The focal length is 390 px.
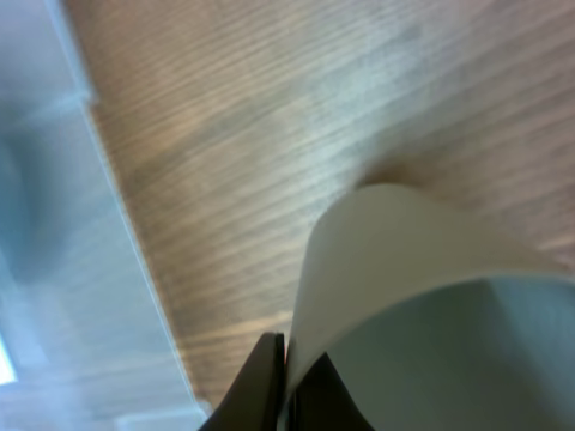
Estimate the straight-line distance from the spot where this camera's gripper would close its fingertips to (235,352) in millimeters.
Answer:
158

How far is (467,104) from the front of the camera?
7.22 inches

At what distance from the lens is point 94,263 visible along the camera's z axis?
0.252 m

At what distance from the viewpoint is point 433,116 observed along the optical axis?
188mm

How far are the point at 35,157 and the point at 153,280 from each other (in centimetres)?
11.0

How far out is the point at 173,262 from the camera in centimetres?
24.0

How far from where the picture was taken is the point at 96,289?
0.256 metres

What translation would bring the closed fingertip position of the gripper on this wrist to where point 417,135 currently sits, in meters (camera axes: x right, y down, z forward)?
(0.065, -0.074, 0.097)

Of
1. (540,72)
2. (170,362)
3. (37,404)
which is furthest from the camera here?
(37,404)

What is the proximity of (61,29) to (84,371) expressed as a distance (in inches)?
8.90

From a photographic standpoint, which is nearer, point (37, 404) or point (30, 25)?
point (30, 25)

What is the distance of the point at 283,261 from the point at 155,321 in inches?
3.84

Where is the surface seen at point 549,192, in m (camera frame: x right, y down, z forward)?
(0.123, -0.011, 0.182)

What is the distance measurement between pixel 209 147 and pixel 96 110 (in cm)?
7.5

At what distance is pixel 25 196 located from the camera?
254 millimetres

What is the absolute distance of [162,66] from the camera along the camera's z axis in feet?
0.708

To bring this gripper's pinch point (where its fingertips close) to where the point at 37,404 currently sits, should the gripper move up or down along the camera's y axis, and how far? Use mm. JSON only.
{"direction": "down", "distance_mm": 109}

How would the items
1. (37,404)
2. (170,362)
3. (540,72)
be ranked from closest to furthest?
1. (540,72)
2. (170,362)
3. (37,404)

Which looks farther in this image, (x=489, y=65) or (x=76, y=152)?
(x=76, y=152)

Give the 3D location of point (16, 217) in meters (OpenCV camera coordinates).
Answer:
(-0.183, 0.001, 0.259)

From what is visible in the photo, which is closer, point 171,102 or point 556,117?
point 556,117

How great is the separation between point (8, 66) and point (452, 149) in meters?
0.263

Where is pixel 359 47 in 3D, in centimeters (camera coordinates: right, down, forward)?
(3.5, -8.2, 19.0)

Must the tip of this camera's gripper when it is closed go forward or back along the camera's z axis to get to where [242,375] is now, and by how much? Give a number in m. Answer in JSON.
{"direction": "back", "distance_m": 0.024}

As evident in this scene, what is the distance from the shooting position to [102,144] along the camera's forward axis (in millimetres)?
234

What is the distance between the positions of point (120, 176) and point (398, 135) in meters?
0.164

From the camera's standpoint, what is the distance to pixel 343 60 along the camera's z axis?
0.632ft
